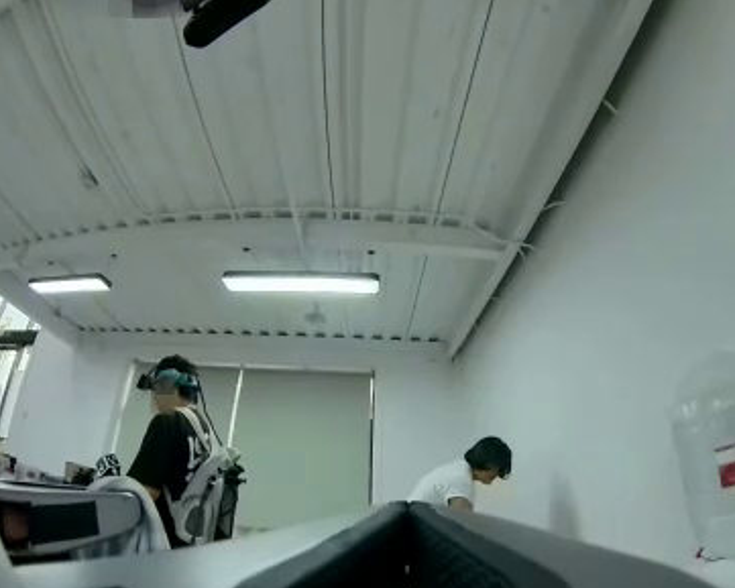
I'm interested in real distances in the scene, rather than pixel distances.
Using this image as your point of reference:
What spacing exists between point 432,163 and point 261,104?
42.46 inches

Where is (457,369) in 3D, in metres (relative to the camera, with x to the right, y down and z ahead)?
(1.180, 0.982, 3.843)

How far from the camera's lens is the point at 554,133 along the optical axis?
1601mm

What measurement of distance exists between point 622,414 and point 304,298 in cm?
294.5

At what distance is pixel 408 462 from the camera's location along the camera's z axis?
10.526ft

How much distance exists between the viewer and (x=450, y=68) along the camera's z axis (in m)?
1.437

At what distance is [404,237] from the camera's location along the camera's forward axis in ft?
7.463

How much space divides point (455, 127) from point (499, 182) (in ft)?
1.679

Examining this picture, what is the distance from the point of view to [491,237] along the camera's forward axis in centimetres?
216.0

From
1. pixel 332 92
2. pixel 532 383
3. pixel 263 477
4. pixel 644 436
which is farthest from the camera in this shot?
pixel 263 477

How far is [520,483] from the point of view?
179.7cm

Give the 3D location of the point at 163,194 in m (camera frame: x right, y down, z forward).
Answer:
(-1.549, -0.797, 2.186)

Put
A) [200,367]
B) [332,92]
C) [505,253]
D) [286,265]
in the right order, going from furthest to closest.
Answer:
[200,367] > [286,265] > [505,253] > [332,92]

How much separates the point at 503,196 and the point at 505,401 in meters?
1.641

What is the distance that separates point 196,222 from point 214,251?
0.368m

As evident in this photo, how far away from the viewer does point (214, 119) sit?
173.4 centimetres

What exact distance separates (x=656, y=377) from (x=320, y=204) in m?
2.251

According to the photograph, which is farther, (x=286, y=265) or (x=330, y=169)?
(x=286, y=265)

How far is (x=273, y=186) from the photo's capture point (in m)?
2.158

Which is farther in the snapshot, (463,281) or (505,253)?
(463,281)

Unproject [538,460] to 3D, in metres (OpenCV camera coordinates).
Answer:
(1.124, 1.081, 1.632)

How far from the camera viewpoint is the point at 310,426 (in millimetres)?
3619

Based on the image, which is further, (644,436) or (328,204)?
(328,204)
